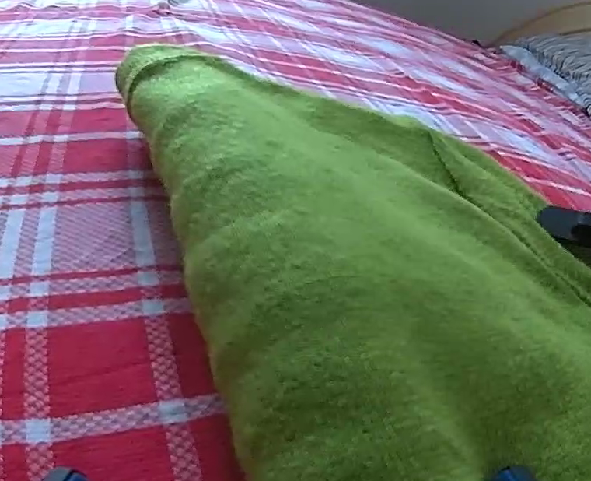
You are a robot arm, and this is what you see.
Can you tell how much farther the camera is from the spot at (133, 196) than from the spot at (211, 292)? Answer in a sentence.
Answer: The difference in camera distance, the spot at (133, 196) minus the spot at (211, 292), is 7.6 centimeters.
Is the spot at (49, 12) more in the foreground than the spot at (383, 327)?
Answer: Nope
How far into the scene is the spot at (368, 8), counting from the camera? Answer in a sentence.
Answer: Seen from the camera, the spot at (368, 8) lies at a depth of 117.9 centimeters.
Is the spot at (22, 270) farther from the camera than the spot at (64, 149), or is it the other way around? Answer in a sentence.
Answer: Between the spot at (22, 270) and the spot at (64, 149), the greater distance from the camera belongs to the spot at (64, 149).
